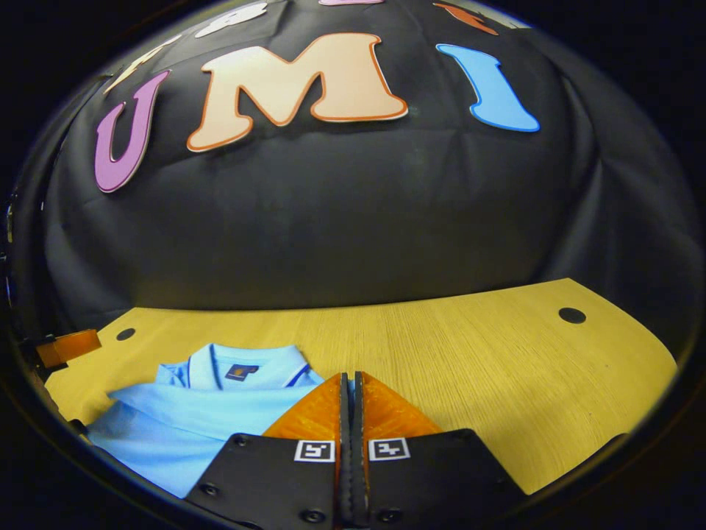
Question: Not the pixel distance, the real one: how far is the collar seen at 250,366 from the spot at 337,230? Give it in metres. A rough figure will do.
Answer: 0.26 metres.

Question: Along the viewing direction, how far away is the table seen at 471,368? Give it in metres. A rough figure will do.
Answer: 0.22 metres.

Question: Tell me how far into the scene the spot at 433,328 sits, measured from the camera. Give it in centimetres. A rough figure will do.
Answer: 31 centimetres.

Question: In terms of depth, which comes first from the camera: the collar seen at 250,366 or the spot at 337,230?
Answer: The collar seen at 250,366.

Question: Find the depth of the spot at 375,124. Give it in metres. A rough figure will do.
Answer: 0.31 metres.

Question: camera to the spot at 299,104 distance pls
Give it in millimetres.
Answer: 289 millimetres.

